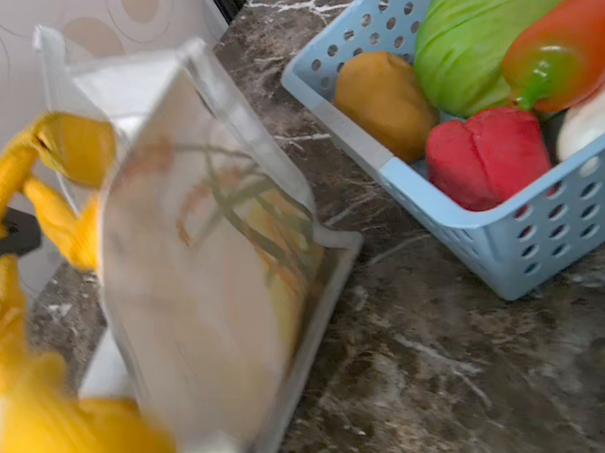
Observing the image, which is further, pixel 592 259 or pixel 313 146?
pixel 313 146

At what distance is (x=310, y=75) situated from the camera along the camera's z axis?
1.202ft

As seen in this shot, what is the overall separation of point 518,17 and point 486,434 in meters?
0.200

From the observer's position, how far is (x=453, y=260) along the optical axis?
1.024 ft

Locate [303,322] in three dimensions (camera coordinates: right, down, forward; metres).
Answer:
(-0.002, 0.063, 0.322)

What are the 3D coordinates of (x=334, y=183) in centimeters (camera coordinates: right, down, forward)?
(2.2, -3.1, 39.5)

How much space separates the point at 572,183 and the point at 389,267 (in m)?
0.120

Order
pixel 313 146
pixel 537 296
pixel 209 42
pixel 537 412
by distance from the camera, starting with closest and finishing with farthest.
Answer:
pixel 537 412 < pixel 537 296 < pixel 313 146 < pixel 209 42

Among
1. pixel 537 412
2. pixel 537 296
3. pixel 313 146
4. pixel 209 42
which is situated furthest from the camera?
pixel 209 42

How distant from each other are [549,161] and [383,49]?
0.527 ft

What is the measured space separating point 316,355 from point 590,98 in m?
0.189

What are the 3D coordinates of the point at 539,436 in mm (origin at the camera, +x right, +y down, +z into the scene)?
(107, 94, 241)

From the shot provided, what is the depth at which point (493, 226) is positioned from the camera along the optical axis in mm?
225

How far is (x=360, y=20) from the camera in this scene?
0.364m

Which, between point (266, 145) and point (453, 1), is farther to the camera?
point (453, 1)

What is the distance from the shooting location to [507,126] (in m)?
0.272

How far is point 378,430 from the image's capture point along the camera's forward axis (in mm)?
270

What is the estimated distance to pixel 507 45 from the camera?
0.915 feet

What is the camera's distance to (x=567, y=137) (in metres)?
0.259

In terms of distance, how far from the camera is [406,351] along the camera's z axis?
0.950 ft

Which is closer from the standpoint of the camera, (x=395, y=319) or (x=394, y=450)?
(x=394, y=450)

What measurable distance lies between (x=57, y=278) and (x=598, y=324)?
0.512 m

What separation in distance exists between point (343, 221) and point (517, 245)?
5.67 inches
